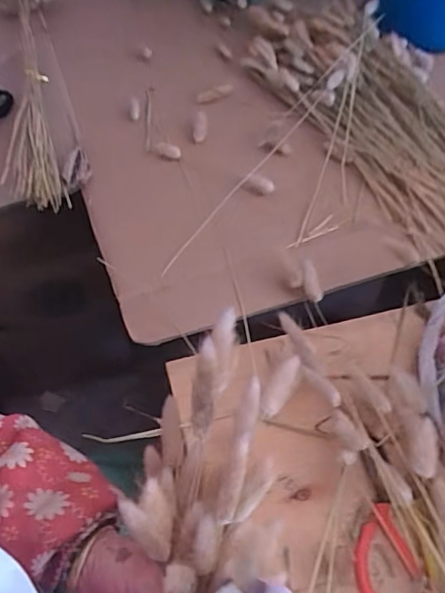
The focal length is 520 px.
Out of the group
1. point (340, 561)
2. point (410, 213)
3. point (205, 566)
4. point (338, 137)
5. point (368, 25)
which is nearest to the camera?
point (205, 566)

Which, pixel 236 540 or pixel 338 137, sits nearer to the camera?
pixel 236 540

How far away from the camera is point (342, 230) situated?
56.7 centimetres

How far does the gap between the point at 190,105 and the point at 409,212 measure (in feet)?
0.977

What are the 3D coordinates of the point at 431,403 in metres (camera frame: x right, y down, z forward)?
(0.181, 0.094, 0.451)

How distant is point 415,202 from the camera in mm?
579

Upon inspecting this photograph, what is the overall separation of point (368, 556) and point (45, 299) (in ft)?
2.123

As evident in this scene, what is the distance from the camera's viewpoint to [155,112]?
694 millimetres

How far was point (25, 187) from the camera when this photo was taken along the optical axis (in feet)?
1.824

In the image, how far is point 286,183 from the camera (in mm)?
614

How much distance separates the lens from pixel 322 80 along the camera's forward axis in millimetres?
681

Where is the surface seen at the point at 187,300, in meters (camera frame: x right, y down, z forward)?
(-0.034, 0.005, 0.509)

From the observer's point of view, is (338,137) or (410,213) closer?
(410,213)

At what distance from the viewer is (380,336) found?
1.727 ft

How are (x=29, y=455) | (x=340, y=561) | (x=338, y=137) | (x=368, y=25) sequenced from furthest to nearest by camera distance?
(x=368, y=25)
(x=338, y=137)
(x=340, y=561)
(x=29, y=455)

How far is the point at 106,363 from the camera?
1.062 metres

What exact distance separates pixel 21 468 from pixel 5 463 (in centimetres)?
1.2

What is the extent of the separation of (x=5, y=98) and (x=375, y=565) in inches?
27.56

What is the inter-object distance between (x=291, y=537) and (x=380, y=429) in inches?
4.60

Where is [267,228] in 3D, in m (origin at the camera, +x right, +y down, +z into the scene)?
(0.047, -0.070, 0.568)

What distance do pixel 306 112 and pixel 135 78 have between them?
30.0 centimetres

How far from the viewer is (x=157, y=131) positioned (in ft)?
2.249

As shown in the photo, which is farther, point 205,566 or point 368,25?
point 368,25
